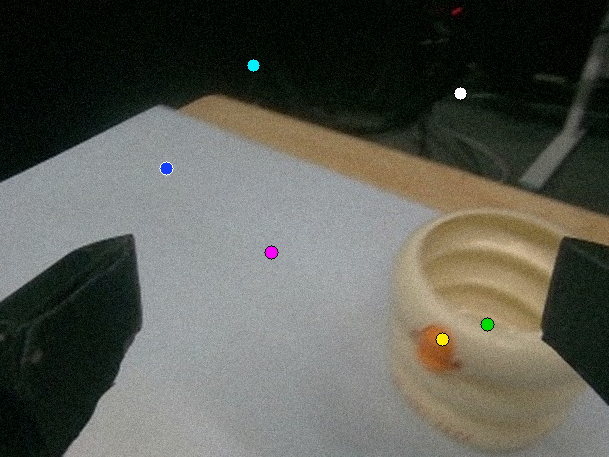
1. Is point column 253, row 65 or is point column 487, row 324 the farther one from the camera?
Point column 253, row 65
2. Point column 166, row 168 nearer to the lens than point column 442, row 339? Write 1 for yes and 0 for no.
0
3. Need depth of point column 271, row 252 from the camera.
0.365 metres
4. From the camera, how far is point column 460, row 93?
1.918 metres
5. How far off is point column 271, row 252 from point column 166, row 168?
0.205 metres
